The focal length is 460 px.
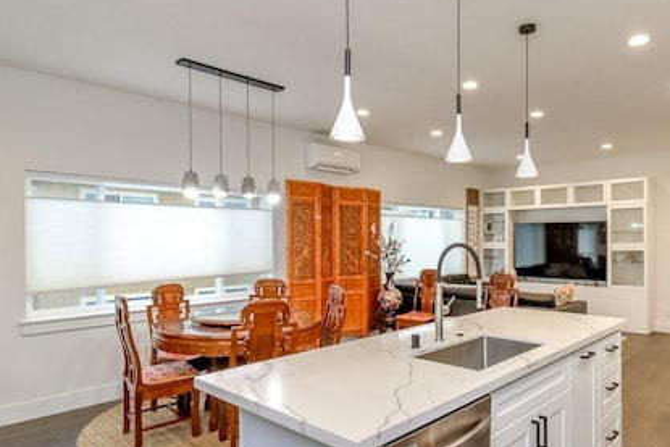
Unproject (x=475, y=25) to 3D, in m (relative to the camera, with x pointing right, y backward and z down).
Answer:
(0.92, -3.02, -1.28)

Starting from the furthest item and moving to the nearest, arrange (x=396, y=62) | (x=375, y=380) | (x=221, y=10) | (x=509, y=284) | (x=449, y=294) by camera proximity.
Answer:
(x=449, y=294)
(x=509, y=284)
(x=396, y=62)
(x=221, y=10)
(x=375, y=380)

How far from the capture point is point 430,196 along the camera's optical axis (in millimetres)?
7779

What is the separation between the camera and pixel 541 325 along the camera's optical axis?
2632 mm

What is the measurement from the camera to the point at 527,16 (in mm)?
2888

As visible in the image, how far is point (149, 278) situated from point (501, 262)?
6136 millimetres

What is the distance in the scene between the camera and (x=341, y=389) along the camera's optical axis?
5.20ft

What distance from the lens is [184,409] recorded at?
3869mm

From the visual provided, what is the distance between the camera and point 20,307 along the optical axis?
405 cm

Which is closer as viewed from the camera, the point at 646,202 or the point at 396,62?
the point at 396,62

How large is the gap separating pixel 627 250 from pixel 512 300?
3.35m

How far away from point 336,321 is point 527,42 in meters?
2.58

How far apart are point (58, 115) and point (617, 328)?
4627 millimetres

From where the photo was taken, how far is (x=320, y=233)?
236 inches

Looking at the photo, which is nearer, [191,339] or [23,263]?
[191,339]

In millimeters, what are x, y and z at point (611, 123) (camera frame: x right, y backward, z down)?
(3300, -5299, -1186)

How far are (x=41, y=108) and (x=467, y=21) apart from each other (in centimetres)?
350

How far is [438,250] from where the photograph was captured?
27.5 ft

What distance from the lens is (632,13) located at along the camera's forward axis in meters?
2.78

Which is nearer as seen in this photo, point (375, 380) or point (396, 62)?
point (375, 380)

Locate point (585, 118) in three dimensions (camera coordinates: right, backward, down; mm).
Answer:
(2870, -5116, -1191)

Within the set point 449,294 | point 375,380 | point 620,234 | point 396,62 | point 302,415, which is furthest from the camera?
point 620,234

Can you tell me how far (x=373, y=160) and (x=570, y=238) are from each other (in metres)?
3.58
